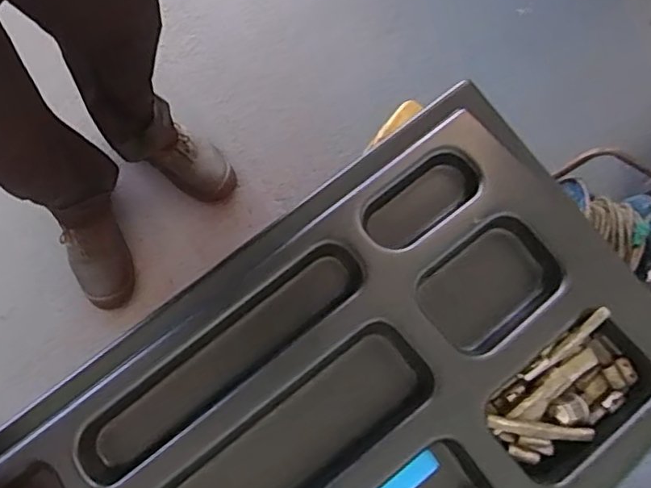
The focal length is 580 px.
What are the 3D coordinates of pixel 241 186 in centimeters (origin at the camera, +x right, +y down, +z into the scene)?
(-17.9, -12.1, 121.3)

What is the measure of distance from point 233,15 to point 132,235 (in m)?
0.56

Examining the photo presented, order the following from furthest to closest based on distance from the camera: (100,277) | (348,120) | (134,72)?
(348,120)
(100,277)
(134,72)

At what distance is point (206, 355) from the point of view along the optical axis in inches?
18.79

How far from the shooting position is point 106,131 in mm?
977

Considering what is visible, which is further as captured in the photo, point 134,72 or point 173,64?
point 173,64

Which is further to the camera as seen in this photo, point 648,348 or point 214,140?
point 214,140

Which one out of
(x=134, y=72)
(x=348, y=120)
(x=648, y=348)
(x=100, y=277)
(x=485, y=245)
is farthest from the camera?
(x=348, y=120)

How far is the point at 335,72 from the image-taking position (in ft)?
4.42

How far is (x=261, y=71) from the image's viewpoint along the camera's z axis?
130.3 cm

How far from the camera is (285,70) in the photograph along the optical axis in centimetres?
131.8

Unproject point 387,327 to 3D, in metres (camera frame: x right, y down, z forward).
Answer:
(0.044, 0.061, 0.433)

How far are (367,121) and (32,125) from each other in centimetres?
74.9

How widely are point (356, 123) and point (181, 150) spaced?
1.326 ft

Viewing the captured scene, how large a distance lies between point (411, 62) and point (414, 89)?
7.2 centimetres

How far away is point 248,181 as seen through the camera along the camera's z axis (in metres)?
1.22

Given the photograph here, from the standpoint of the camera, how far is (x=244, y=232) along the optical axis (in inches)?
47.48

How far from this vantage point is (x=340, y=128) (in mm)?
1301

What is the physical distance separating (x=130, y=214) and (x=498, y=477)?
951 mm

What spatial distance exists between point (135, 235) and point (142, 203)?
0.219 feet

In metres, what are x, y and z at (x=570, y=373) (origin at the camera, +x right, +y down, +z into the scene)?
(0.182, 0.096, 0.457)

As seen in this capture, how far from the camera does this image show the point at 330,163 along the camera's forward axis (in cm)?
127.3

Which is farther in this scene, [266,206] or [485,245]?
[266,206]
